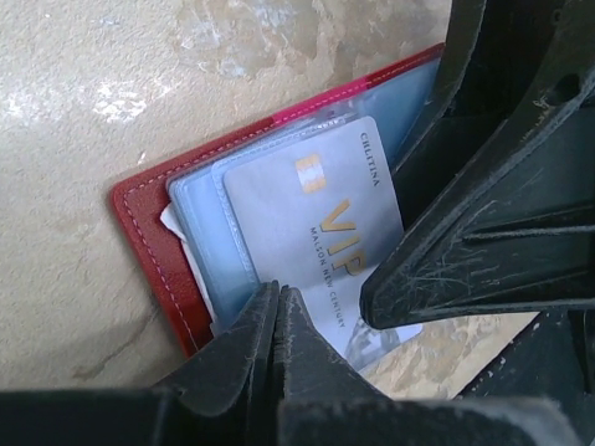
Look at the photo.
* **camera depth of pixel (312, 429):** 31 millimeters.
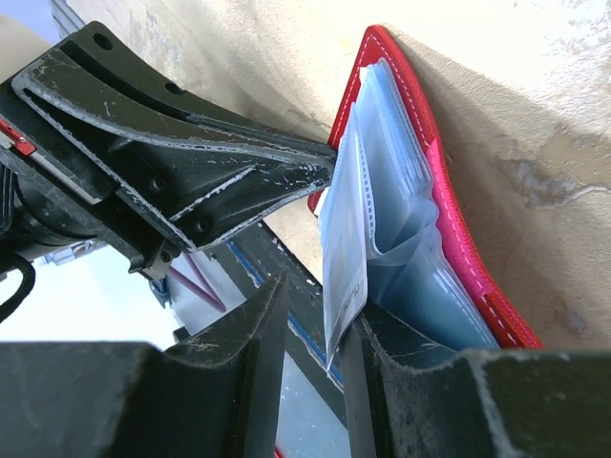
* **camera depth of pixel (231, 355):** 68 millimeters.
